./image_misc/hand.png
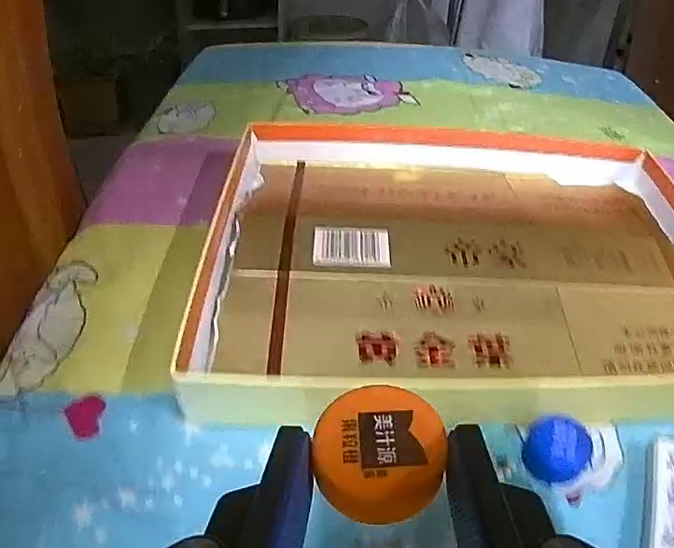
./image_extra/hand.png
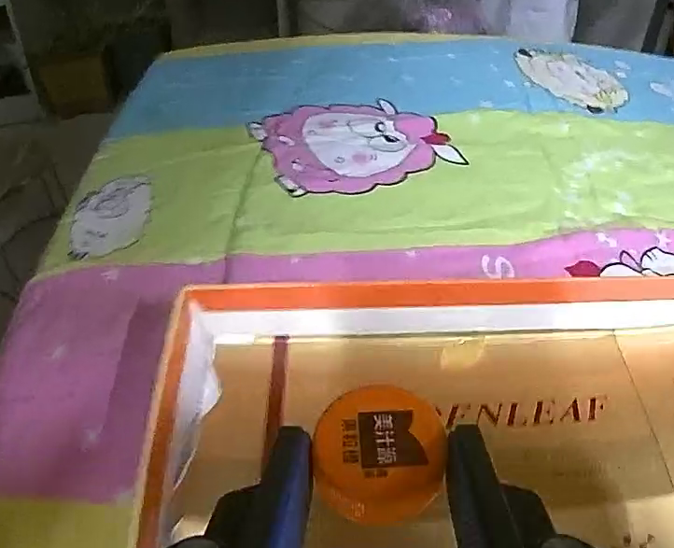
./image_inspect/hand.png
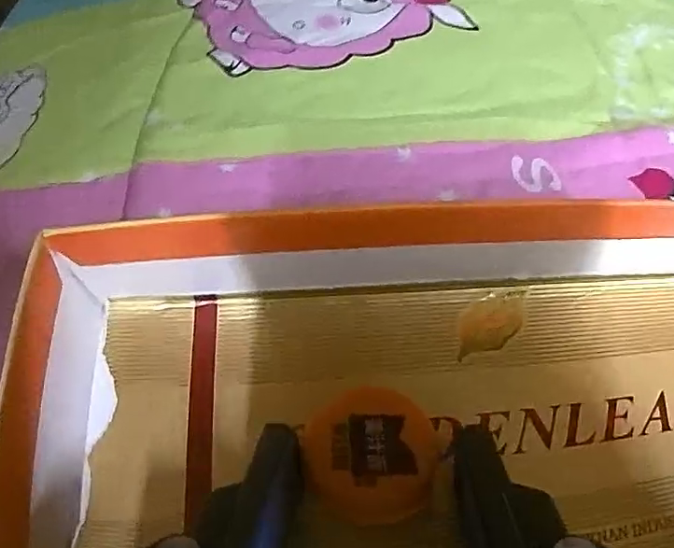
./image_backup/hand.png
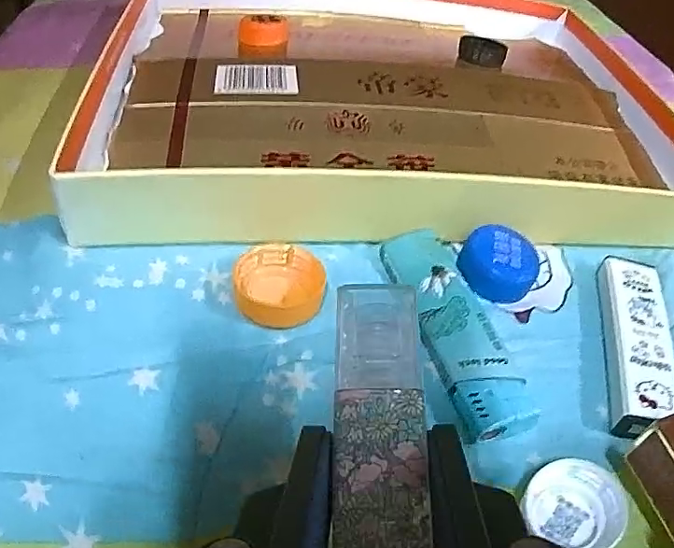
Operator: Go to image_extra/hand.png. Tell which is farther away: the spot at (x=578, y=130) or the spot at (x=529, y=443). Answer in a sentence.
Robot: My answer is the spot at (x=578, y=130).
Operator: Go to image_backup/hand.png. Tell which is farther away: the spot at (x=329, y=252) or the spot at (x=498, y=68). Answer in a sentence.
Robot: The spot at (x=498, y=68) is more distant.
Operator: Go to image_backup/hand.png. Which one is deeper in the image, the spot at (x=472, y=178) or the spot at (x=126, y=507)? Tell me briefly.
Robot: Looks like the spot at (x=472, y=178).
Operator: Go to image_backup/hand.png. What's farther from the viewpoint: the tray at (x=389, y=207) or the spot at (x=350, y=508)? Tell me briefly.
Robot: the tray at (x=389, y=207)
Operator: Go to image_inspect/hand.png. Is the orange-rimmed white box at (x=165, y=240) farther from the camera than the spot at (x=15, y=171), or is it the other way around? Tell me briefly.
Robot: the spot at (x=15, y=171)
